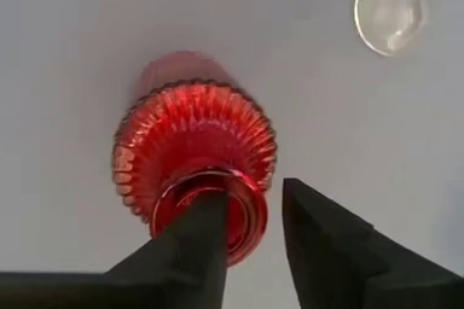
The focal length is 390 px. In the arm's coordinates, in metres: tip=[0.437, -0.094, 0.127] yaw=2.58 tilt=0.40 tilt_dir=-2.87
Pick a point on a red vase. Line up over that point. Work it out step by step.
Red vase: pixel (196, 135)
Spot straight below the gripper: (249, 191)
Gap right in the image: about -0.009 m
Gap up in the image: about 0.014 m
Image right, in the arm's axes = (cos(yaw), sin(yaw)) = (cos(2.58), sin(2.58)) = (-0.846, 0.533)
Image up, in the arm's axes = (-sin(yaw), cos(yaw)) = (-0.533, -0.846)
Move = gap right * image right + gap up * image up = -0.009 * (-0.846, 0.533) + 0.014 * (-0.533, -0.846) = (0.000, -0.017) m
New position = tip + move = (0.437, -0.094) + (0.000, -0.017) = (0.437, -0.111) m
Distance to move = sqrt(0.000^2 + (-0.017)^2) = 0.017 m
Lined up already (within 0.02 m)? 0.017 < 0.02, so yes
